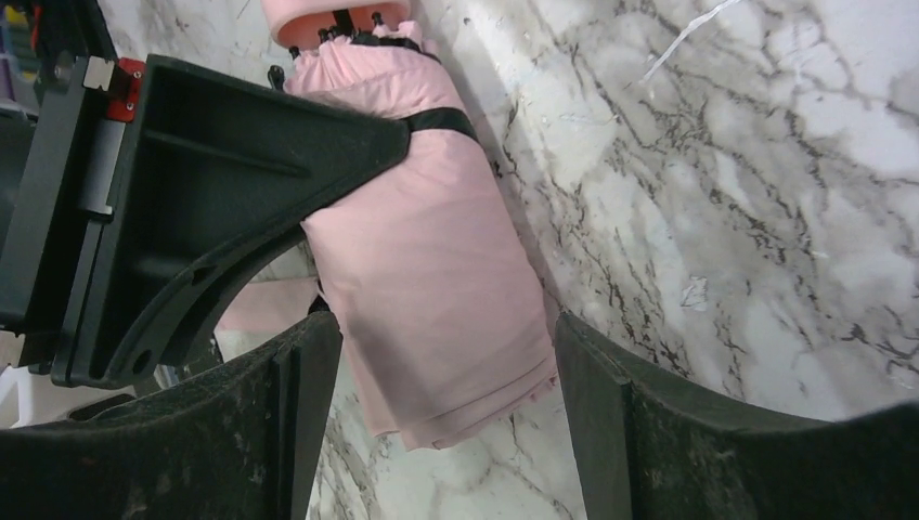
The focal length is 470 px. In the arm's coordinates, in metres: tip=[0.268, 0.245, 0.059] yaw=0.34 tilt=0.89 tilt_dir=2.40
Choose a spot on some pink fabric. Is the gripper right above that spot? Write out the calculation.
Pink fabric: at (431, 291)
Going straight down, the gripper lands at: (455, 318)
Error right in the image ≈ -0.008 m
Error up in the image ≈ 0.008 m
Image right, in the arm's axes = (cos(yaw), sin(yaw)) = (cos(0.34), sin(0.34)) = (0.943, 0.333)
Image up, in the arm's axes = (-sin(yaw), cos(yaw)) = (-0.333, 0.943)
Move = error right · image right + error up · image up = -0.008 · (0.943, 0.333) + 0.008 · (-0.333, 0.943) = (-0.010, 0.005) m
New position = tip + move = (0.268, 0.245) + (-0.010, 0.005) = (0.258, 0.250) m
Distance to move = √((-0.010)² + 0.005²) = 0.011 m
Lined up (within 0.02 m)? 0.011 < 0.02, so yes
